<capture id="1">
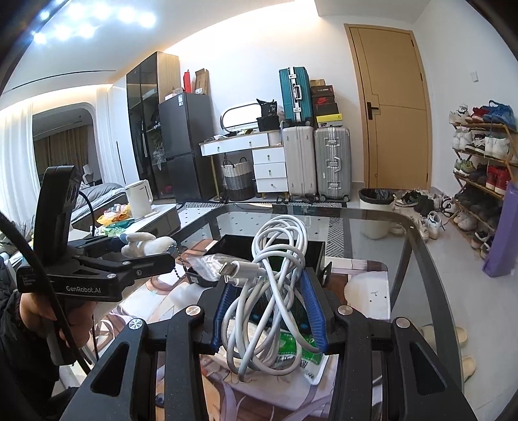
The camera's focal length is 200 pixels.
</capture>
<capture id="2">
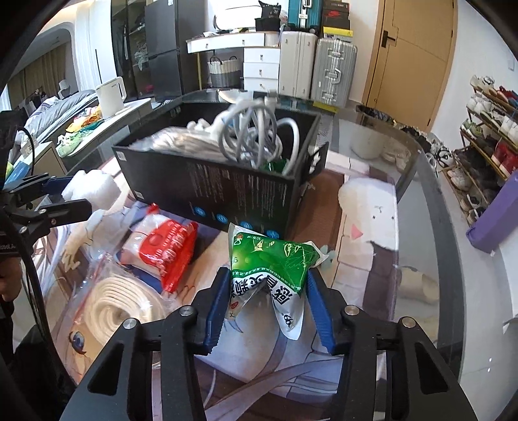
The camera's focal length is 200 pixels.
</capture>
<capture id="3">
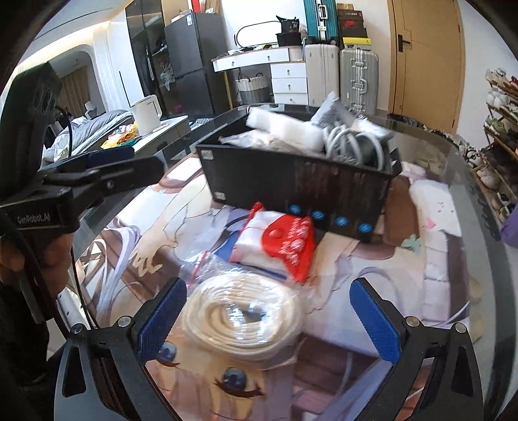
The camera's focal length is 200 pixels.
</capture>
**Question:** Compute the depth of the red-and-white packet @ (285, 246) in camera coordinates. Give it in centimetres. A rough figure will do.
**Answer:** The red-and-white packet @ (285, 246) sits about 15 centimetres away.

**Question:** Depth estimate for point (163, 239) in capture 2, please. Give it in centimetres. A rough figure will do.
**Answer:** It's roughly 14 centimetres from the lens.

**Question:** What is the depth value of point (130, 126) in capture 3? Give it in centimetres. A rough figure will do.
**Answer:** Point (130, 126) in capture 3 sits about 94 centimetres away.

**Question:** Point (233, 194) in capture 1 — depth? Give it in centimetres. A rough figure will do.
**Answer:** Maybe 230 centimetres.

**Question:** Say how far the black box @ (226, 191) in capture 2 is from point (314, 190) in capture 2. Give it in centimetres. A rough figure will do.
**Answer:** approx 12 centimetres

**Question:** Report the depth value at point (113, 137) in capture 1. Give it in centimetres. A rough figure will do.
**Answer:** Maybe 247 centimetres.

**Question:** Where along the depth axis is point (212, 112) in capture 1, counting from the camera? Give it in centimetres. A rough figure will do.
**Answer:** 234 centimetres or so.

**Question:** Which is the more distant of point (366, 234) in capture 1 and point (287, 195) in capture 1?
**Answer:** It's point (287, 195) in capture 1.

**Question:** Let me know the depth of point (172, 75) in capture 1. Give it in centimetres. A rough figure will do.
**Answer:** It's 201 centimetres away.

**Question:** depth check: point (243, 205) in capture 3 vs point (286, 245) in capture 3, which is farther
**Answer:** Point (243, 205) in capture 3, it's more distant.

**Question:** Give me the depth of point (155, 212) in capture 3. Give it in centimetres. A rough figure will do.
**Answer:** Point (155, 212) in capture 3 sits about 23 centimetres away.

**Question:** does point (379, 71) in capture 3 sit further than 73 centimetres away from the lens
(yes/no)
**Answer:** Yes

